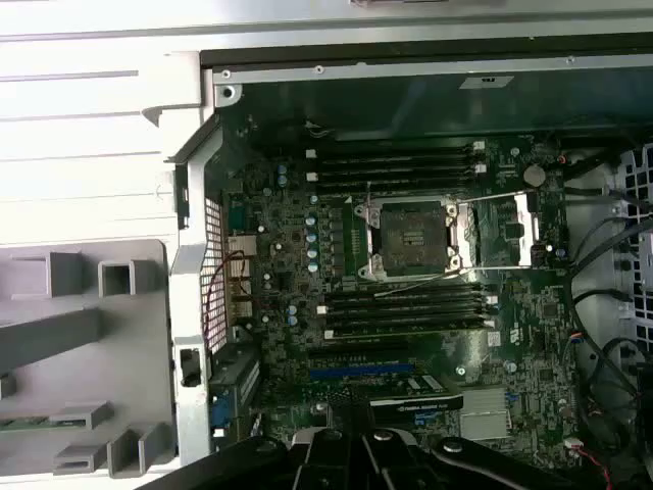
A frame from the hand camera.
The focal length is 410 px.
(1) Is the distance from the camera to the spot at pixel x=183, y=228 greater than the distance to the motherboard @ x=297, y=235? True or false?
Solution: false
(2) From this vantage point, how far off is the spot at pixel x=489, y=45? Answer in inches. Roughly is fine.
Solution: I'd estimate 9 in.
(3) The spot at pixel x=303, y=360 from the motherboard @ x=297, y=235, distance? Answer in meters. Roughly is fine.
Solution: Somewhere around 0.11 m.
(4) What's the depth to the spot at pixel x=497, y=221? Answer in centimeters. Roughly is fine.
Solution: Looks like 37 cm.
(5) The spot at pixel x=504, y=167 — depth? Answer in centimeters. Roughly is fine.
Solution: 37 cm or so.
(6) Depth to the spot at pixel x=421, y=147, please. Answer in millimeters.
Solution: The spot at pixel x=421, y=147 sits about 365 mm away.
